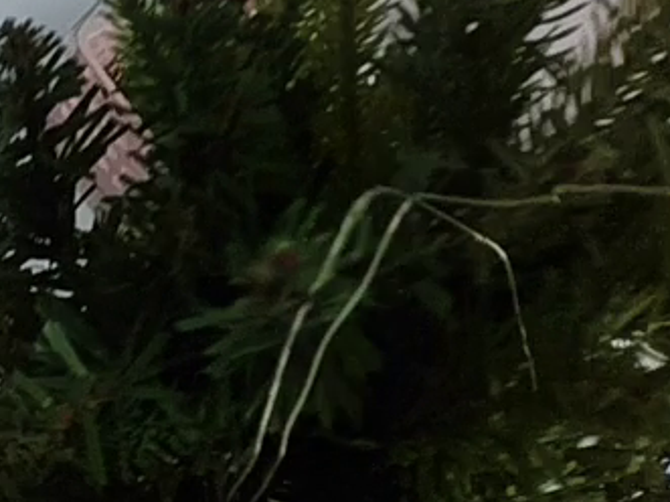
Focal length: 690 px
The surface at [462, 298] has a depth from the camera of 114 mm.
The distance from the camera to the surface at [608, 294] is 109 mm.
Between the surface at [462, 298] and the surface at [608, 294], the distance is 25 mm.
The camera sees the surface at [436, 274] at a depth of 112 mm.
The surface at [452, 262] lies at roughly 113 mm from the camera.
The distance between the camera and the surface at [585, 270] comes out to 111 mm.
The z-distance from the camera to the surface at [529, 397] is 111 mm.
